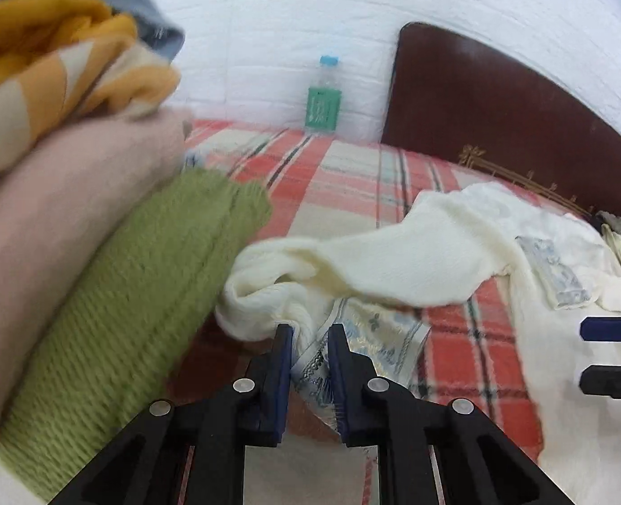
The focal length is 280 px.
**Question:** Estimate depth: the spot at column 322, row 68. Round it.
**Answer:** 42 centimetres or so.

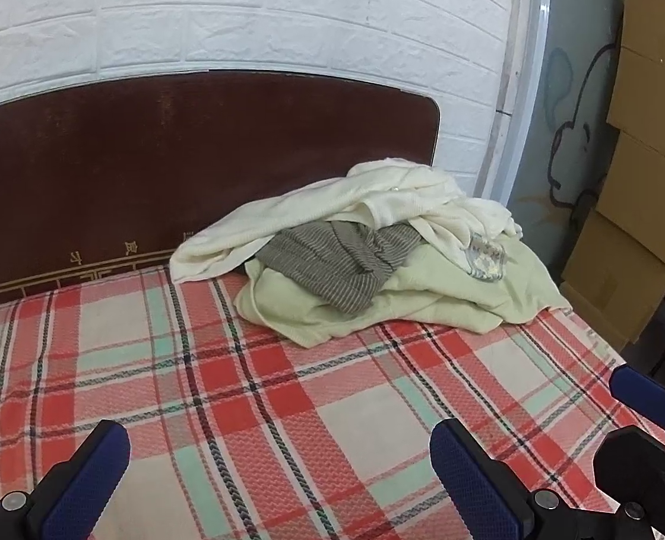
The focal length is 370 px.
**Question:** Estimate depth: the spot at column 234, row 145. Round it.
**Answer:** 39 centimetres or so.

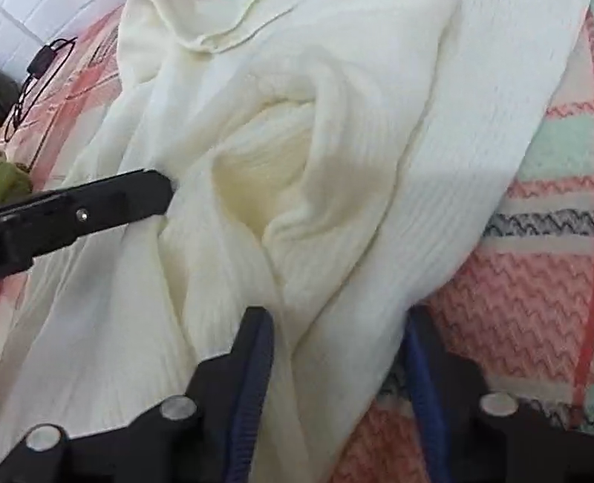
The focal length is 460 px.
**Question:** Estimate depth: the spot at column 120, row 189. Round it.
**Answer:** 18 centimetres or so.

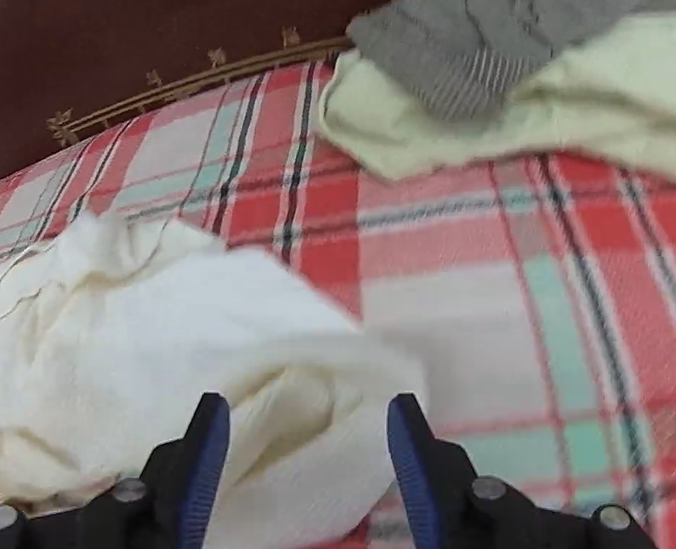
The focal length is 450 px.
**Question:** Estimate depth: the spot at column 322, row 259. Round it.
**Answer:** 23 centimetres or so.

